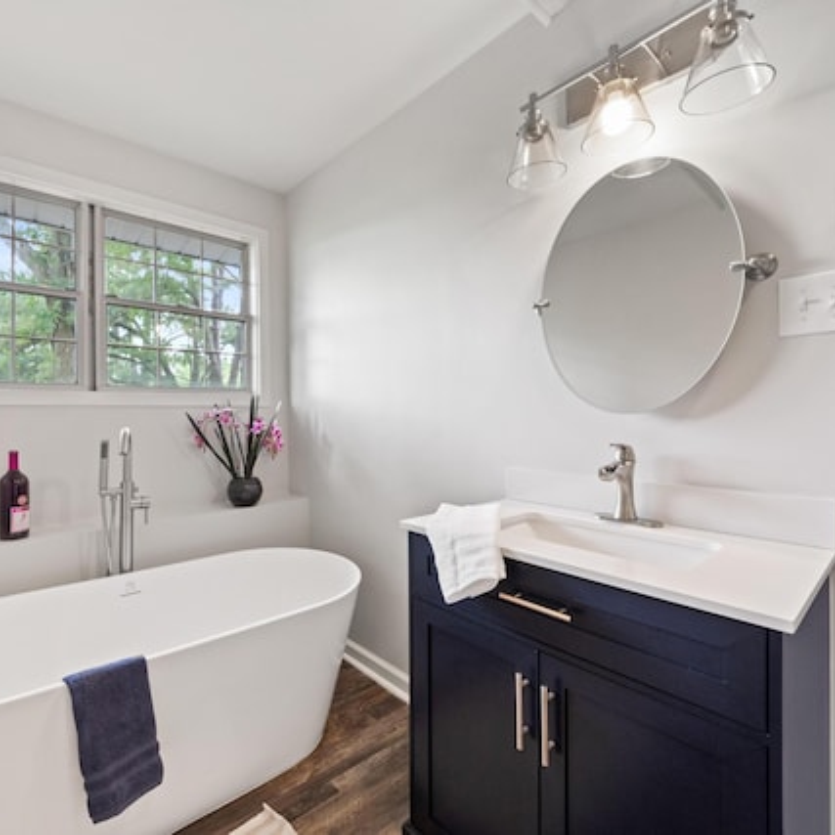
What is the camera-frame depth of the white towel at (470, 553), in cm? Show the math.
Edge pixels: (451, 504), (451, 604)
Actual size across the line of sight ~ 25.0 cm
Size in pixels = 604 - 504 = 100 px
Focal length ~ 480 px
Depth = focal length * actual size / size in pixels = 480 * 25.0 / 100 = 120.0 cm
